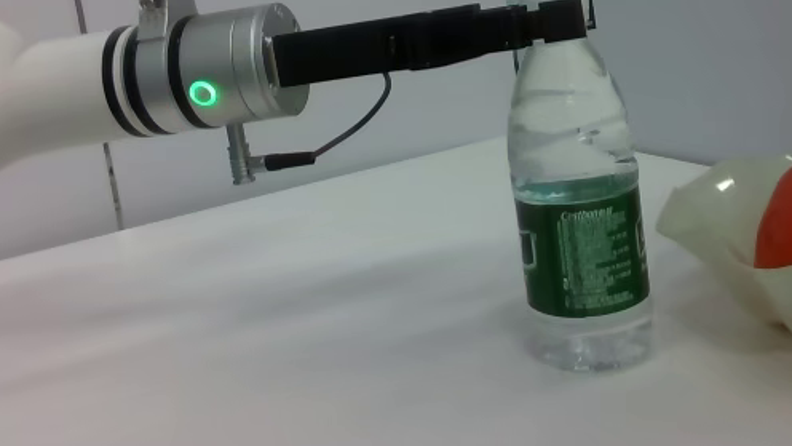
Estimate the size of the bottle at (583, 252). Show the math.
Actual span ≈ 15.1 cm
Opposite edges: (559, 42), (597, 369)
Span in pixels = sqrt((597 - 559)^2 + (369 - 42)^2) = 329 px
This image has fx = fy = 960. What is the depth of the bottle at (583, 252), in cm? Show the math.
Distance from the camera = focal length * actual span / span in pixels = 960 * 15.1 / 329 = 44.1 cm
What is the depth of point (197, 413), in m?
0.46
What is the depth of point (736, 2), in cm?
73.4
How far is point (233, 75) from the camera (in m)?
0.46
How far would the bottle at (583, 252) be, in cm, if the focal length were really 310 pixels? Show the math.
Distance from the camera = focal length * actual span / span in pixels = 310 * 15.1 / 329 = 14.2 cm
